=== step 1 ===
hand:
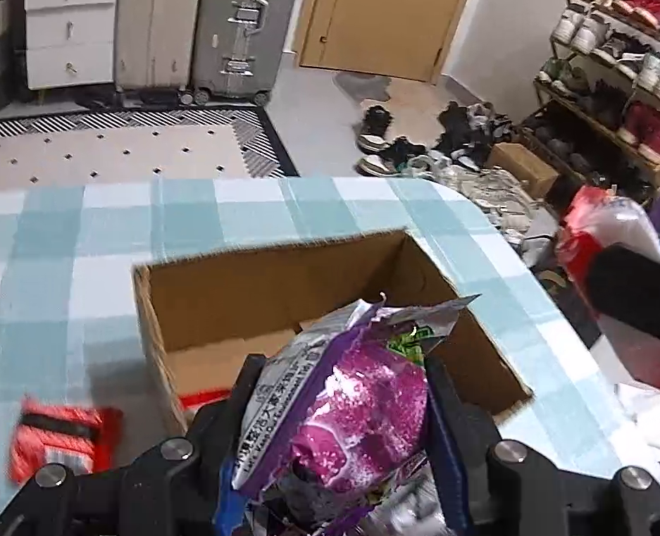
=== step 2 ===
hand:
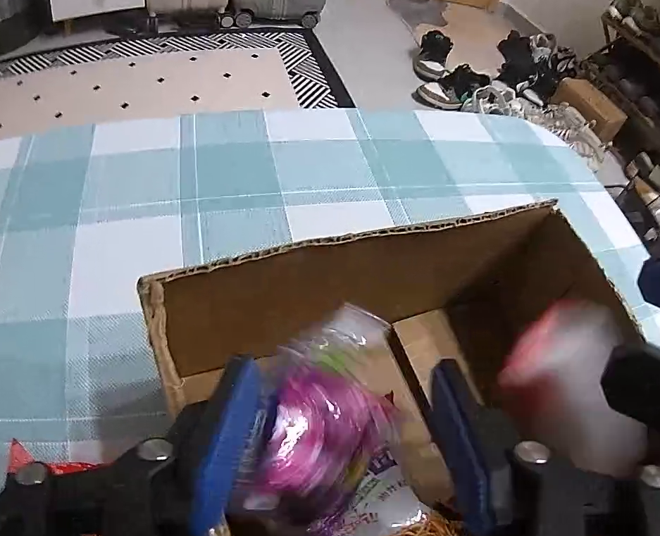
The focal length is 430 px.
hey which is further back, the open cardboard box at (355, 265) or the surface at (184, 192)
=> surface at (184, 192)
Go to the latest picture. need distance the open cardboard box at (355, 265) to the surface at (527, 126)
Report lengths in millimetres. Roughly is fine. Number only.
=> 442
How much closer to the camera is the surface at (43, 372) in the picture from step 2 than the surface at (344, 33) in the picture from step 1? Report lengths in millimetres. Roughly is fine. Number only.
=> 2053
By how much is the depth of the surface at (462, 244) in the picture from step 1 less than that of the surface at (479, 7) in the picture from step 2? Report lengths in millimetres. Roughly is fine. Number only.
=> 1702
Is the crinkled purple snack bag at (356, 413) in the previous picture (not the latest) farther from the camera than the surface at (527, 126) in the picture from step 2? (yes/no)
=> no
